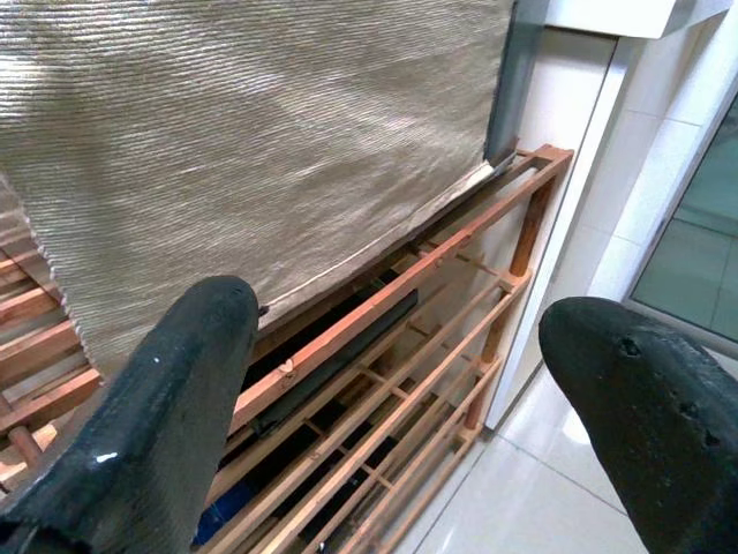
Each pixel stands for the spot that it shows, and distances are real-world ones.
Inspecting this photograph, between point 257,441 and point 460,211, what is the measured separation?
0.864ft

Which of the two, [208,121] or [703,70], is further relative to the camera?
[703,70]

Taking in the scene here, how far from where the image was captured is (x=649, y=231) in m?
0.93

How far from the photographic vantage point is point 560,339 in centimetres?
9.2

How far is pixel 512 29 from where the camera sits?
32.4cm

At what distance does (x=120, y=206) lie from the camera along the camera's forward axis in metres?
0.16

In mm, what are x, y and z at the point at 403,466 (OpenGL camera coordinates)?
(47, -284, -664)

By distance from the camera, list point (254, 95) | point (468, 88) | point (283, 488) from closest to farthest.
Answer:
point (254, 95)
point (468, 88)
point (283, 488)

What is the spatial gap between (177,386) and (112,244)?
0.412 ft

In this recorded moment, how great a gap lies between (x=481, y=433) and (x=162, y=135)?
87.6 centimetres

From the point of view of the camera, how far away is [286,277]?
0.770 feet

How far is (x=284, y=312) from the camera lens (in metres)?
0.25

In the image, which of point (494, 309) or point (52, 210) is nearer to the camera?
point (52, 210)

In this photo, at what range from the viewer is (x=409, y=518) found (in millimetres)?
741

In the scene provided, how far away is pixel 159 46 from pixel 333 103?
82mm

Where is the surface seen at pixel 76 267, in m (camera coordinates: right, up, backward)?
(-0.105, 0.001, -0.162)

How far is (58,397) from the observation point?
223 mm

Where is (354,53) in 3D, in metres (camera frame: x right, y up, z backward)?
(-0.007, 0.098, -0.208)

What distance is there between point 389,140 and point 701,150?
88.5 cm

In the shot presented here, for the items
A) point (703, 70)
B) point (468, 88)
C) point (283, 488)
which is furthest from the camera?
point (703, 70)

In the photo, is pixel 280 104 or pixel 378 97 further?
pixel 378 97

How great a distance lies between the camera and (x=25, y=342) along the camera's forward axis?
250mm
